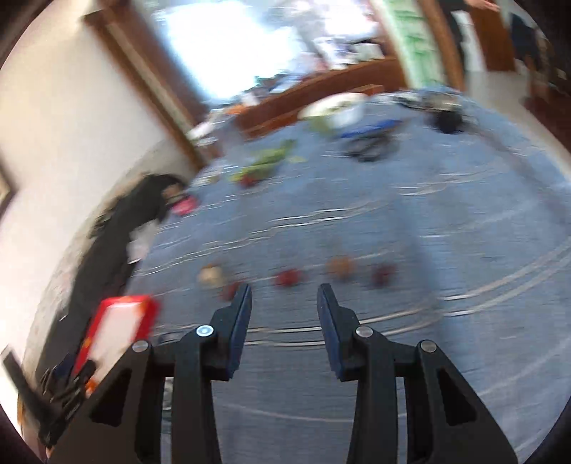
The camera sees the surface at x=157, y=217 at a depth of 1235 millimetres.
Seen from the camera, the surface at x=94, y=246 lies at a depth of 937 millimetres.
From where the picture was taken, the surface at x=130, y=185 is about 1301 millimetres away.
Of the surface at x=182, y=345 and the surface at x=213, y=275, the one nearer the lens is the surface at x=182, y=345.
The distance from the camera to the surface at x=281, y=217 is 322 millimetres.
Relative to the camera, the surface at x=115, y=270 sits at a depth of 975 millimetres.
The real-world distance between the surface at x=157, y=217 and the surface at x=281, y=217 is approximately 1215 millimetres.
